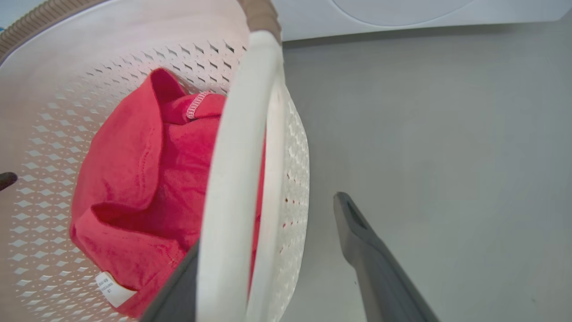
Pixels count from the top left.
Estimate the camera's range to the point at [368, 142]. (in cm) Approximately 19.6 cm.
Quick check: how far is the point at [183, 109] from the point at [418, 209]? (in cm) It comes to 20.5 cm.
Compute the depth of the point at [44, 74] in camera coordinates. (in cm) The camera is 16.6 cm from the point at [44, 74].
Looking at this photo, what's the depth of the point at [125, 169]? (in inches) 6.4 in, roughly.
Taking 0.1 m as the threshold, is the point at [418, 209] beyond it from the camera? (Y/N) Y
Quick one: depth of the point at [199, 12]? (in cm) Roughly 11.5 cm from the viewpoint.
